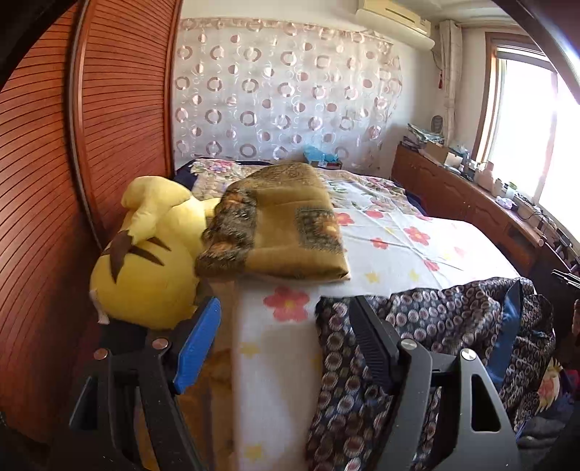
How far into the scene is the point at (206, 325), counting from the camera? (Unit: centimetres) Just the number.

9.0

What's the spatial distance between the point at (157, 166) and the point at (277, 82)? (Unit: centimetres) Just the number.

130.1

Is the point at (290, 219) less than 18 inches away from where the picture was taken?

yes

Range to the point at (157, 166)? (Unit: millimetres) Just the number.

905

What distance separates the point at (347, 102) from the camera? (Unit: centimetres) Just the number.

167.1

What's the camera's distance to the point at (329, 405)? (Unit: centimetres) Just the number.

14.8

